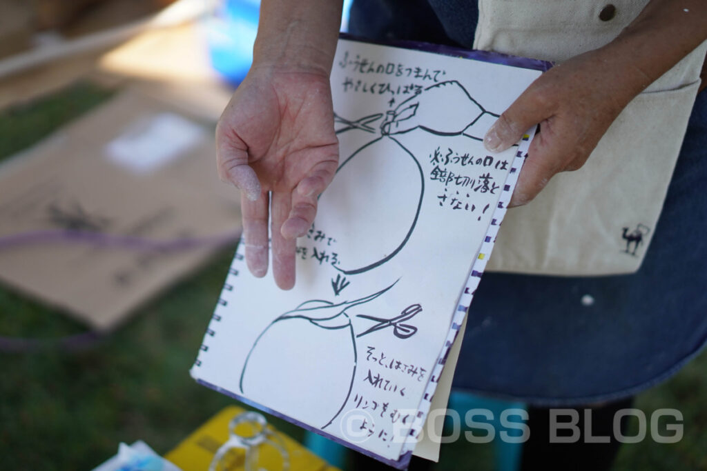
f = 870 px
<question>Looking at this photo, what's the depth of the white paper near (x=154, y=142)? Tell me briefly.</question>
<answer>About 1.49 meters.</answer>
